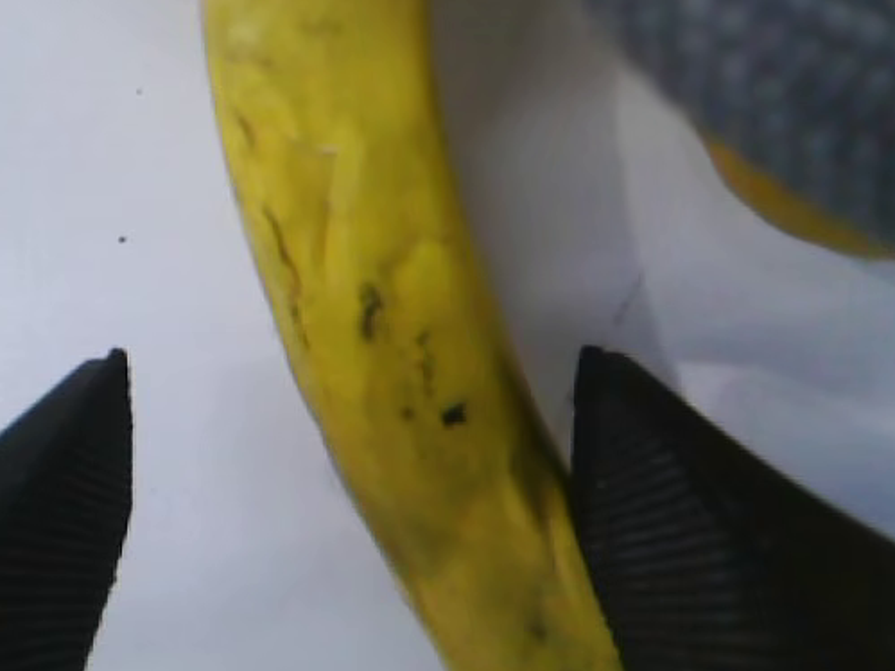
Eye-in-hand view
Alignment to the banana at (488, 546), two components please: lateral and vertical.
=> 0.017 m right, then 0.009 m down
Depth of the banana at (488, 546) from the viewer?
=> 0.111 m
